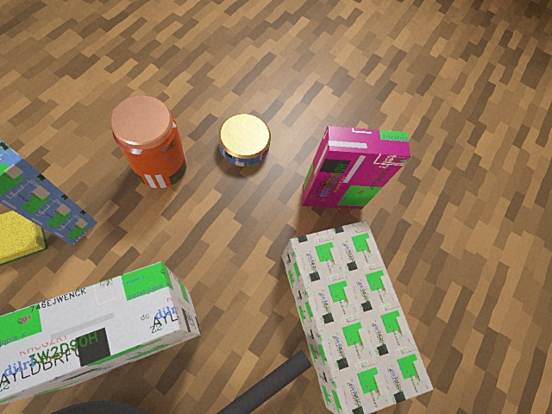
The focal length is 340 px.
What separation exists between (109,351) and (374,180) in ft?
1.18

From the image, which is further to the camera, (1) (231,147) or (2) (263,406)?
(1) (231,147)

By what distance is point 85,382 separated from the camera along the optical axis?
0.43 metres

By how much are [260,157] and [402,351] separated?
0.34 metres

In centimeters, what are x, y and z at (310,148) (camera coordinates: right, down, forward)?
(5.9, -10.1, 59.0)

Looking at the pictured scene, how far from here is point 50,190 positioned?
0.38 metres

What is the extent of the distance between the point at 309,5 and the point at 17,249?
0.69 meters

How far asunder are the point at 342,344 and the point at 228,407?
149 mm

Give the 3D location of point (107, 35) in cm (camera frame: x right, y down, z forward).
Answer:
(-31.5, -32.0, 63.4)

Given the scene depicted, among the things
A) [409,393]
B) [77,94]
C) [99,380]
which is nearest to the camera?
[409,393]

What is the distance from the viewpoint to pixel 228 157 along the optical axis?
1.797 ft

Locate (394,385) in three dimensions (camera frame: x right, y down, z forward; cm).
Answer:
(13.3, 20.1, 38.2)

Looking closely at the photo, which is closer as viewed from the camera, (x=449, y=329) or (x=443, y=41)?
(x=449, y=329)

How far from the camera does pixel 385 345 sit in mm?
397

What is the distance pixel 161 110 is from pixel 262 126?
0.565 ft

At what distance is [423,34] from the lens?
0.73 meters

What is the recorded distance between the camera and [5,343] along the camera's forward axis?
269 mm

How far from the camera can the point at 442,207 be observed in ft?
1.89

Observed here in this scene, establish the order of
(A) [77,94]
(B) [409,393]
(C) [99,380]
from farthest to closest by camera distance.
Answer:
(A) [77,94], (C) [99,380], (B) [409,393]

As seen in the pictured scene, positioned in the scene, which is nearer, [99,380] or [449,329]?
[99,380]

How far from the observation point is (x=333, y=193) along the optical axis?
0.50 m

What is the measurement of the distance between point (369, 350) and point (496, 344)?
24.4cm

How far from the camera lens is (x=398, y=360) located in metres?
0.39
